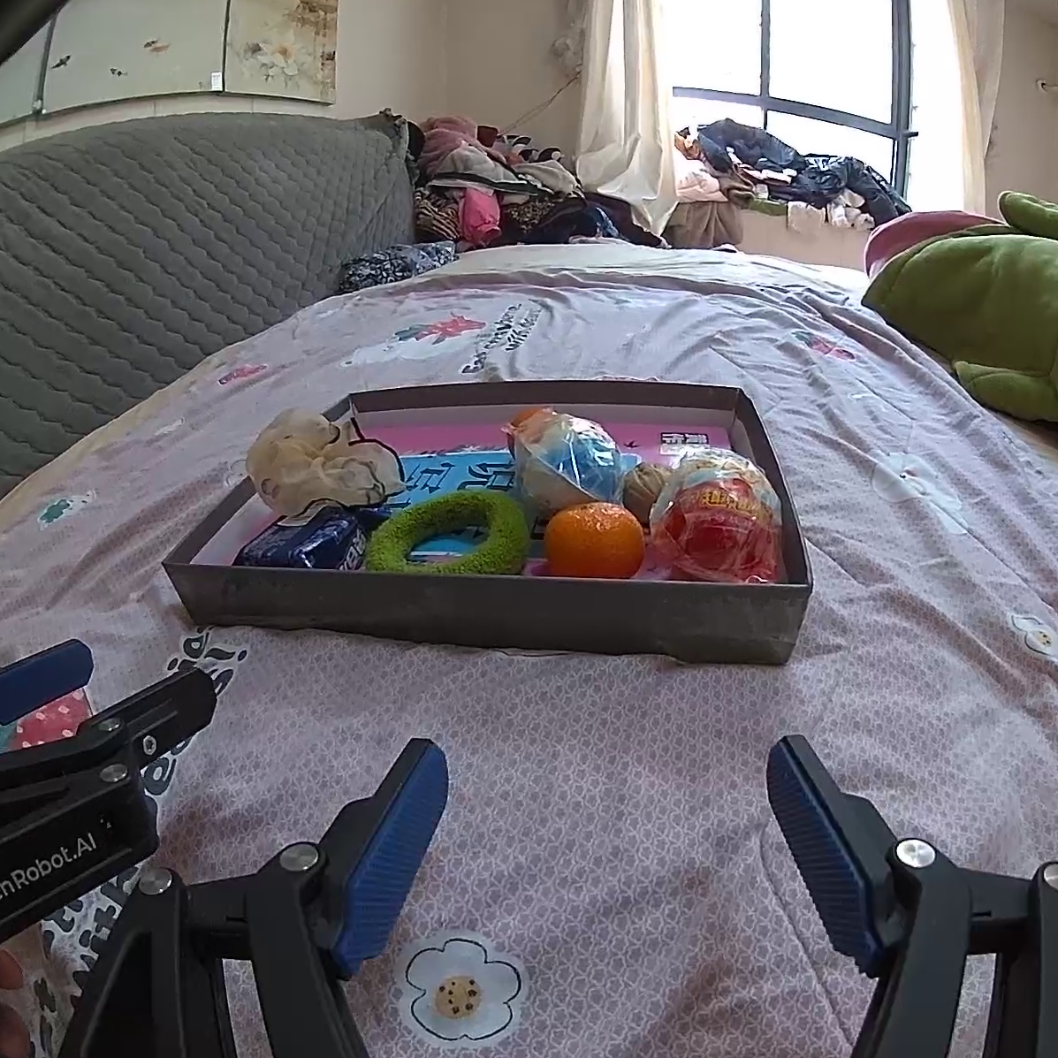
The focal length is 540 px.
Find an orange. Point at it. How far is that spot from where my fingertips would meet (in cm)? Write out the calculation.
Where the fingertips would meet: pixel (615, 752), depth: about 12.9 cm
Orange: pixel (594, 540), depth: about 21.0 cm
Forward = object depth - fingertip depth = 21.0 - 12.9 = 8.1 cm
Right of the fingertips: about -0.7 cm
Down from the fingertips: about -6.0 cm
Straight-line distance = sqrt(forward^2 + right^2 + down^2) = sqrt(8.1^2 + (-0.7)^2 + (-6.0)^2) = 10.1 cm
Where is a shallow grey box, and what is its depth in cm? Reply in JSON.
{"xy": [608, 616], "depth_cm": 19.4}
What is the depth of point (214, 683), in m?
0.189
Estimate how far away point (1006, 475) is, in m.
0.319
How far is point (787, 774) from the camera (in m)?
0.104
